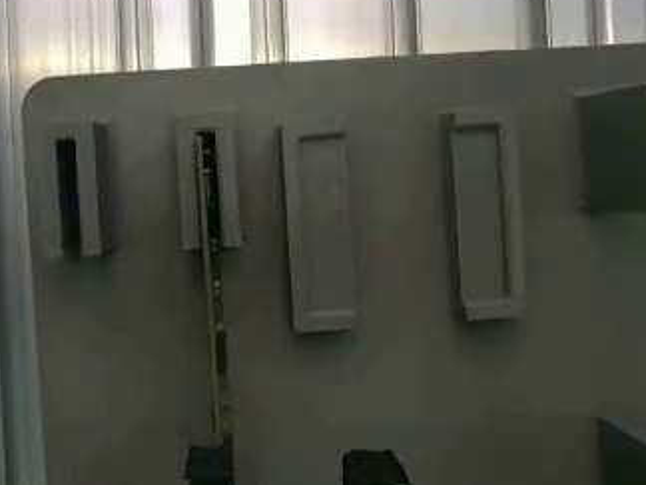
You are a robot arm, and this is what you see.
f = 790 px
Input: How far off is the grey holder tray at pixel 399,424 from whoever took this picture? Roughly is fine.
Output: ~0.24 metres
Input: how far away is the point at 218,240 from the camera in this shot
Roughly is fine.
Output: ~0.22 metres
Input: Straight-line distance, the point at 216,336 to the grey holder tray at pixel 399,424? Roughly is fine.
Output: ~0.06 metres
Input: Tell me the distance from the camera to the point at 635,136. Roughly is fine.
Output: ~0.21 metres
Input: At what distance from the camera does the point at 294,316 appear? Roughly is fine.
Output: ~0.22 metres
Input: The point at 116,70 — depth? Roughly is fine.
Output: ~0.22 metres
